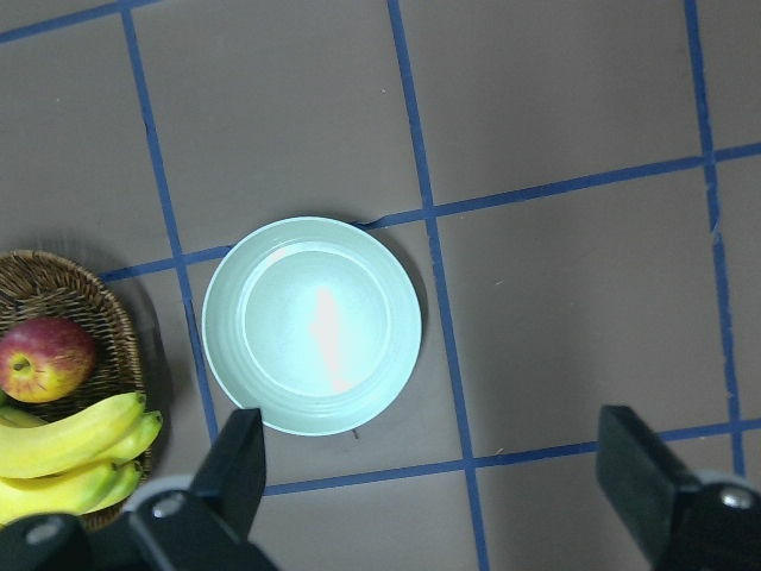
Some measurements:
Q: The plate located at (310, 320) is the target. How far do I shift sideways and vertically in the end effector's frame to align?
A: Left: 9.3 cm, down: 6.8 cm.
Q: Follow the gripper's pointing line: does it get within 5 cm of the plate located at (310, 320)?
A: Nope.
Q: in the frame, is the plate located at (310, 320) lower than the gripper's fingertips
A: Nope.
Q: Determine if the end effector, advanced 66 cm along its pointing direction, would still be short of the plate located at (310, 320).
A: Nope.
